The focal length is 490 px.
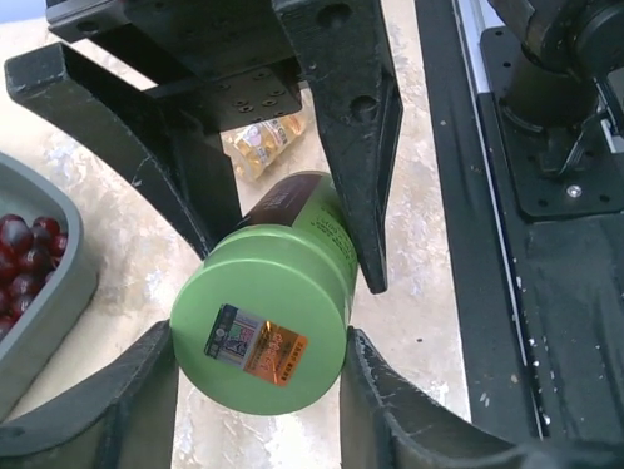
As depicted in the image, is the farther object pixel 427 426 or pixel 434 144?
pixel 434 144

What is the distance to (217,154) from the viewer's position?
0.666ft

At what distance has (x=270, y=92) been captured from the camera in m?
0.182

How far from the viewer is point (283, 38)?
0.148m

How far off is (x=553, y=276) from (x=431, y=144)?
0.142 m

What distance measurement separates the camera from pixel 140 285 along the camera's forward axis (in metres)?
0.374

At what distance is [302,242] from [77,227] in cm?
24.9

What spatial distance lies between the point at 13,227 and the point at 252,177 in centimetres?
17.9

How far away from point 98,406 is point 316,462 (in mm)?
241

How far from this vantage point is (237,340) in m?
0.131

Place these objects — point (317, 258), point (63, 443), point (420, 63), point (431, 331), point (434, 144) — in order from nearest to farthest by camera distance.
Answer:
1. point (63, 443)
2. point (317, 258)
3. point (431, 331)
4. point (434, 144)
5. point (420, 63)

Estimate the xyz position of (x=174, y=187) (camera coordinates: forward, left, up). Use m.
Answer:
(0.163, 0.046, 0.016)

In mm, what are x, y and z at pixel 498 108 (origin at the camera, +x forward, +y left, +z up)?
(405, -150, 101)

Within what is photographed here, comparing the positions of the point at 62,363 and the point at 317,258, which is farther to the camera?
the point at 62,363

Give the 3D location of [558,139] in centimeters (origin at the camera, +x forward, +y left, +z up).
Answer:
(36.9, -18.0, 6.9)

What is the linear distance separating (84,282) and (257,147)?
6.45 inches

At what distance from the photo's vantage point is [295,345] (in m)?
0.129

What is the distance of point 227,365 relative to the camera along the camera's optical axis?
134 millimetres

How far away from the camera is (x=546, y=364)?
30.2 centimetres

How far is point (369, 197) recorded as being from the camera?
0.158 metres

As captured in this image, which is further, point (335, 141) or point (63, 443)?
point (335, 141)

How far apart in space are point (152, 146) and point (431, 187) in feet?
0.892

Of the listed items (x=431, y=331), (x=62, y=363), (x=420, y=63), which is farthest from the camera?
(x=420, y=63)
